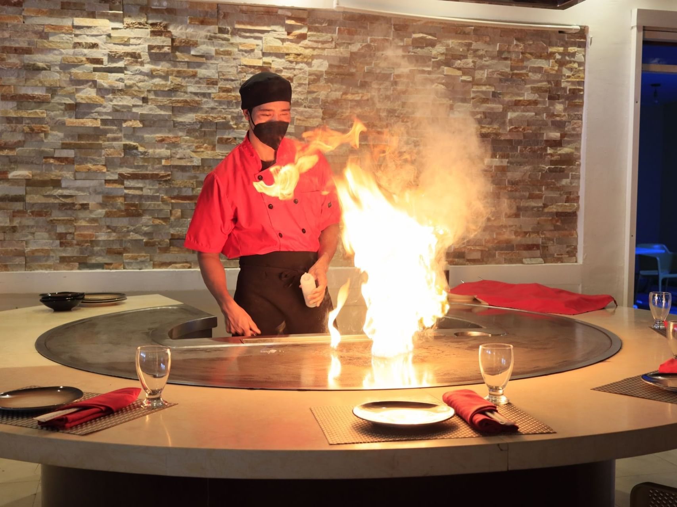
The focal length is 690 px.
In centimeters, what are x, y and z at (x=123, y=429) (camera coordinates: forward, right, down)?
(132, -41, 34)

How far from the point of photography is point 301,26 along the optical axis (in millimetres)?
4199

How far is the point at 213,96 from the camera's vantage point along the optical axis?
413cm

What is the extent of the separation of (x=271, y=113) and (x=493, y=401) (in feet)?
5.61

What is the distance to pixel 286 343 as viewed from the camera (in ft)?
7.36

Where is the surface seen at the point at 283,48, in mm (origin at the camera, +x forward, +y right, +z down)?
(4195, -336, -1253)

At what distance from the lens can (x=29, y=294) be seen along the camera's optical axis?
3.93 meters

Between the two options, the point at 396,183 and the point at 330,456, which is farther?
the point at 396,183

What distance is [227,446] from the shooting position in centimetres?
122

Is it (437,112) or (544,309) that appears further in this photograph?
(437,112)

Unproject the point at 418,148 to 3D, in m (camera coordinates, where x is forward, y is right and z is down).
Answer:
(4.41, 0.51, -0.67)

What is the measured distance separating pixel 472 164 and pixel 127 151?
218 cm

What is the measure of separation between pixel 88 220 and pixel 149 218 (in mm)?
347

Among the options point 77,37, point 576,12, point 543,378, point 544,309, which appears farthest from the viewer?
point 576,12

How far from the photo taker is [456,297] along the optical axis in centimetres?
334

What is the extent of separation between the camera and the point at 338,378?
175 cm

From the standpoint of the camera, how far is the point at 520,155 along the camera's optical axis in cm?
465

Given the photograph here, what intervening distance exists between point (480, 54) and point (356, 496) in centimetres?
370

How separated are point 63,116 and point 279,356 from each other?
261 centimetres

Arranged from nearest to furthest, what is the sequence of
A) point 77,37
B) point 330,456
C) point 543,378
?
1. point 330,456
2. point 543,378
3. point 77,37

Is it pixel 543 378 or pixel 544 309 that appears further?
pixel 544 309

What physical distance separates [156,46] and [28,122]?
2.79 feet

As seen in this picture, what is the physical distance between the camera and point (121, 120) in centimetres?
403
